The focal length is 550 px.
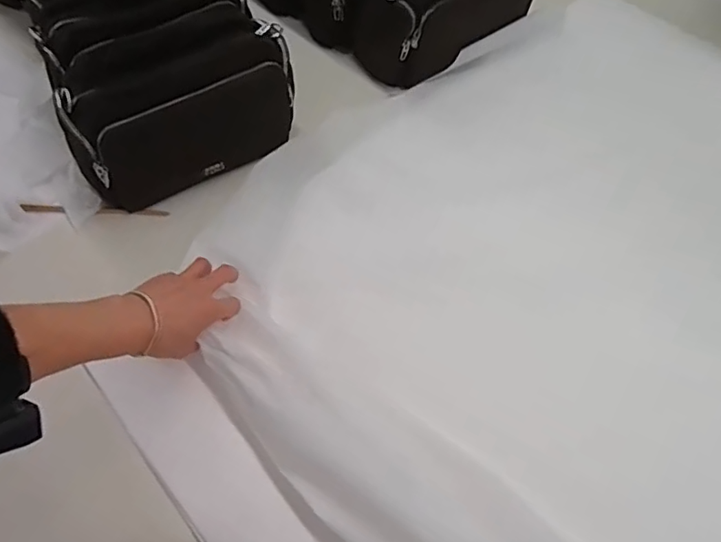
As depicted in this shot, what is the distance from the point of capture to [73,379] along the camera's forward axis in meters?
0.484

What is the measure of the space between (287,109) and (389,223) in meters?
0.190

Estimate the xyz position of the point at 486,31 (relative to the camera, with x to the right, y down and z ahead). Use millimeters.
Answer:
(172, -336, 769)

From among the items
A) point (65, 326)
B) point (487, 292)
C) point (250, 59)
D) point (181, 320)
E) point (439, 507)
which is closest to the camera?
point (65, 326)

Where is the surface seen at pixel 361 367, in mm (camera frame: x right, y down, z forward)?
(-2, 97, 579)

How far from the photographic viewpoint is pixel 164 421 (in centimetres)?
51.1

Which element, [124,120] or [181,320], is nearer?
[181,320]

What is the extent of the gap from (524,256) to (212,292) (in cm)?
39.0

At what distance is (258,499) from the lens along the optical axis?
19.85 inches

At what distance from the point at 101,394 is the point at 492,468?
377 millimetres

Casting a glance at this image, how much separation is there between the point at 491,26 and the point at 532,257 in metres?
0.330

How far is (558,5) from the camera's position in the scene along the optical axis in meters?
0.860

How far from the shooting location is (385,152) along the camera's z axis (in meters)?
0.735

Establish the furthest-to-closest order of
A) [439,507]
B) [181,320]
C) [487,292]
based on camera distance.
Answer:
[487,292], [439,507], [181,320]

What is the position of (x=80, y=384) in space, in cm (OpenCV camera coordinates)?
(-26.0, 10.5, 48.6)

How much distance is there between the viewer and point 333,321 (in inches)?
23.44

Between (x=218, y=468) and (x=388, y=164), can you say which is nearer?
(x=218, y=468)

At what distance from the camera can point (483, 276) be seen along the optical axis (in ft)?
2.244

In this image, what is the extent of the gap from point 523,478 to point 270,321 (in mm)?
287

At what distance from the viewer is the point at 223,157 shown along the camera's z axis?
25.29 inches

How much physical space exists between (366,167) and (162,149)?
10.44 inches

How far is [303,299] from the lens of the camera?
60.1cm
